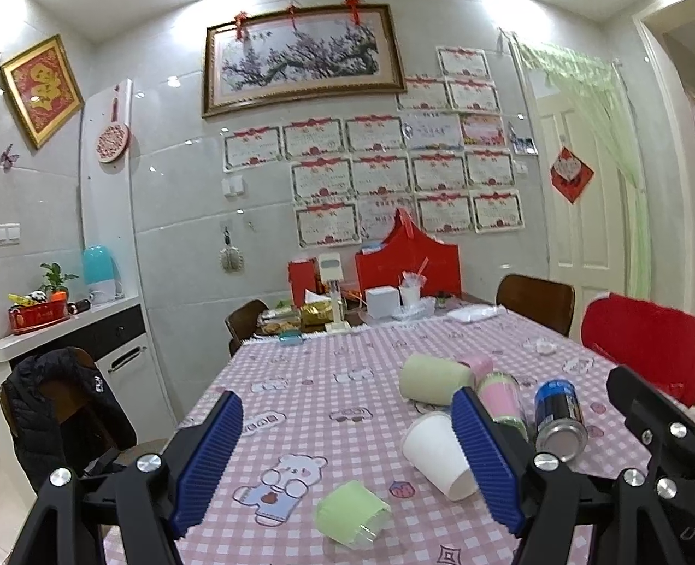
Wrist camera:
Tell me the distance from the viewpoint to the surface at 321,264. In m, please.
About 0.980 m.
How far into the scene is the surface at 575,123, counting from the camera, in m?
About 1.818 m.
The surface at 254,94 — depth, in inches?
About 53.6 in.
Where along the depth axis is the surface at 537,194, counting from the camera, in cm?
About 148.3 cm.
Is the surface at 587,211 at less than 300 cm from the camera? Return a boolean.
True
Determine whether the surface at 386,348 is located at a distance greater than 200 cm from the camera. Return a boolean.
False
